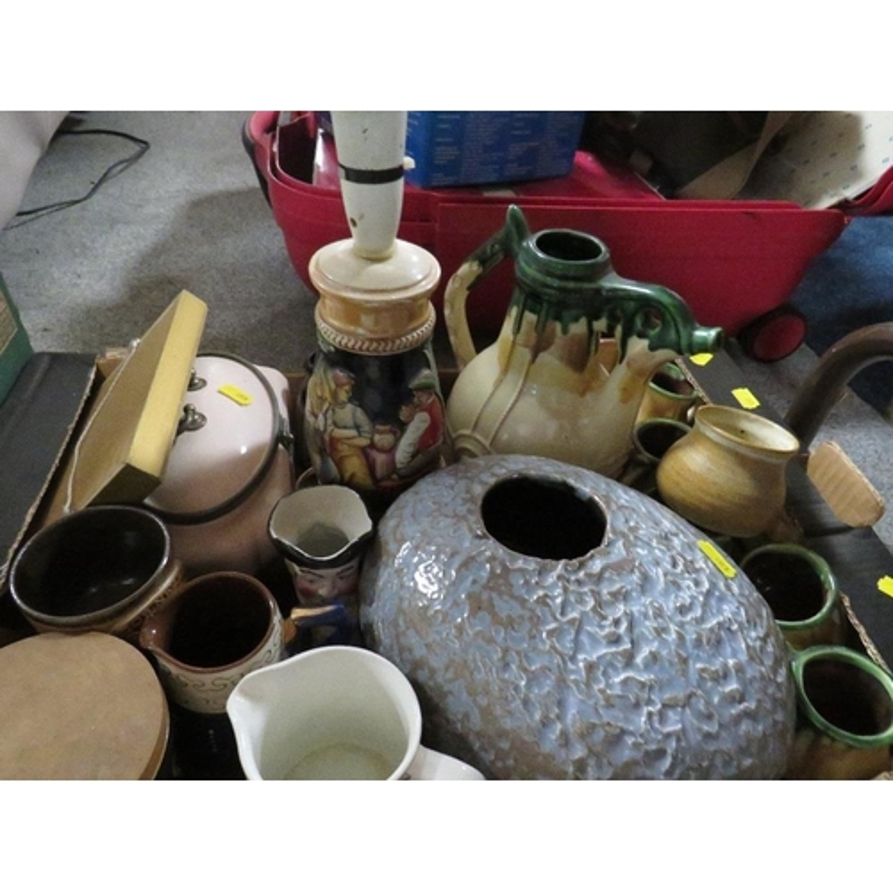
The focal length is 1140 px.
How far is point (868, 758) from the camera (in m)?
0.66
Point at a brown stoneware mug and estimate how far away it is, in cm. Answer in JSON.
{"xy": [95, 572], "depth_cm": 73.5}
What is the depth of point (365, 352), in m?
0.70
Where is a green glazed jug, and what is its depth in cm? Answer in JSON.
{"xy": [561, 352], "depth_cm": 73.1}
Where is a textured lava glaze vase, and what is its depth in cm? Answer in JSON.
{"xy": [575, 631], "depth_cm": 61.3}
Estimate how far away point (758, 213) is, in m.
1.05
